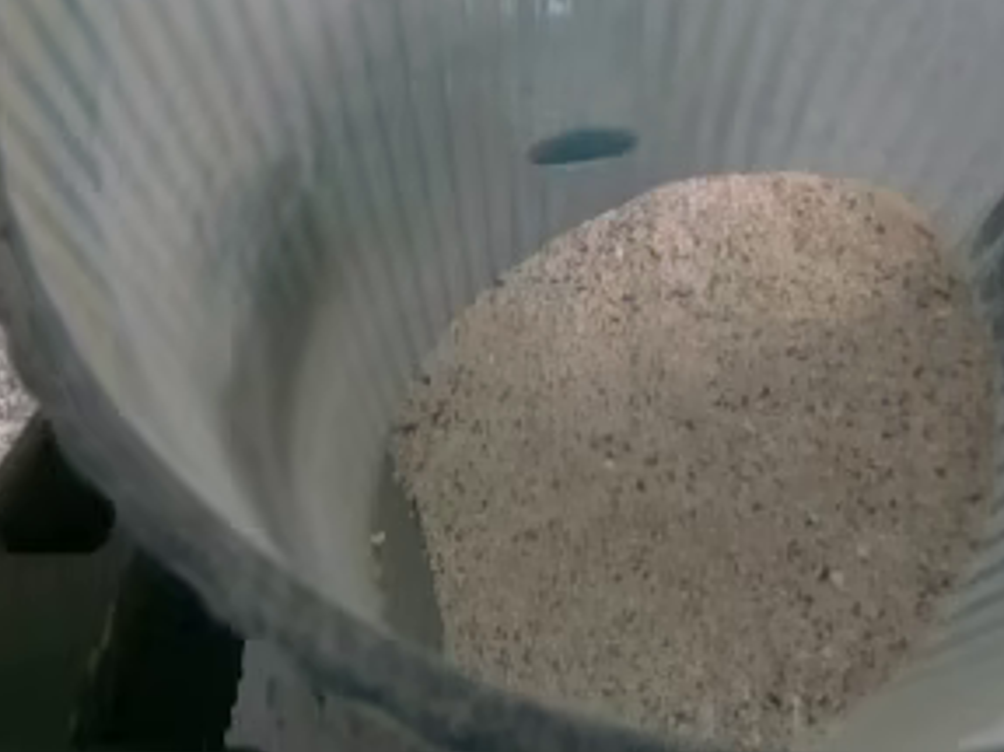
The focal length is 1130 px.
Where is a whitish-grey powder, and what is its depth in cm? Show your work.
Location: (694, 431)
Edges: (424, 374), (984, 514)
Size in pixels = √((984 - 424)² + (514 - 374)²) = 577 px
Physical size ≈ 7.8 cm
Depth = focal length × physical size / size in pixels = 1130 × 7.8 / 577 = 15.3 cm
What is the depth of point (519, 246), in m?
0.161
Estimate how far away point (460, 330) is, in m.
0.160
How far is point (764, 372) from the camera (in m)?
0.160
